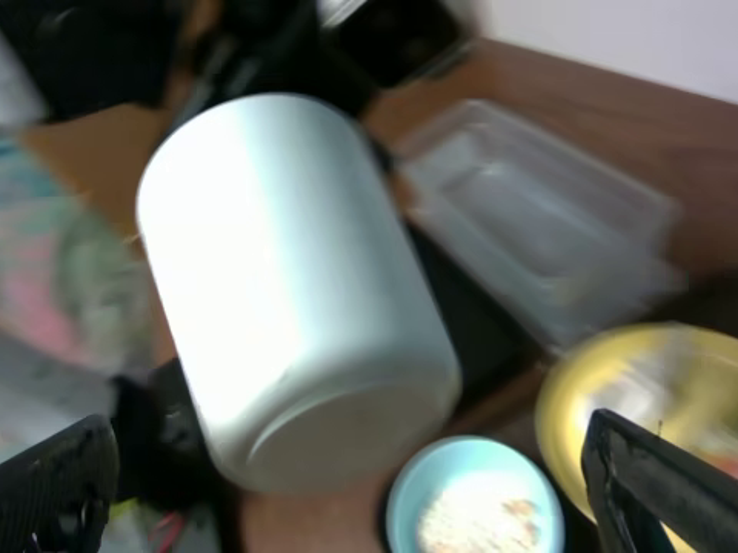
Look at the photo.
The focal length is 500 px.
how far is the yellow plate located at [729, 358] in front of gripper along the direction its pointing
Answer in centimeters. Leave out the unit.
25.1

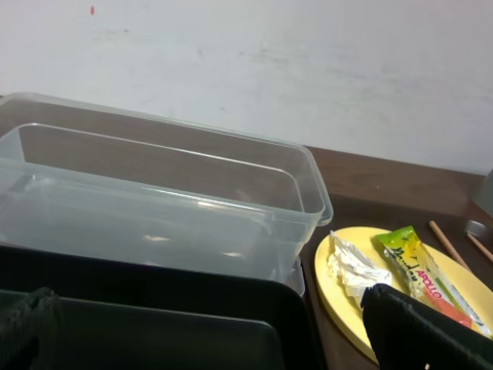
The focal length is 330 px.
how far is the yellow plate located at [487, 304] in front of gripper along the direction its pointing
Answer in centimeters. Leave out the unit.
16.7

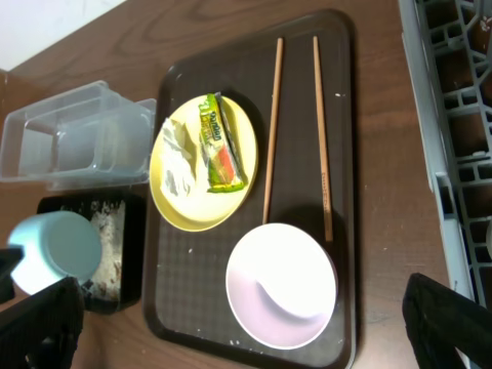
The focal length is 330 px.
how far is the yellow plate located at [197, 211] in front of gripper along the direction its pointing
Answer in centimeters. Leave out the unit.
32.5

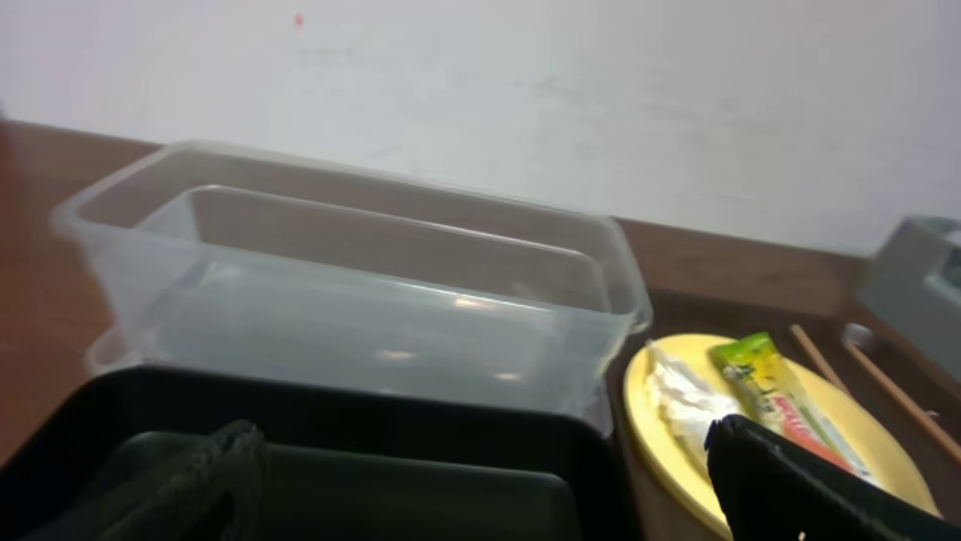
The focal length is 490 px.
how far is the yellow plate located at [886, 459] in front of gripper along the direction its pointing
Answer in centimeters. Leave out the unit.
15.9

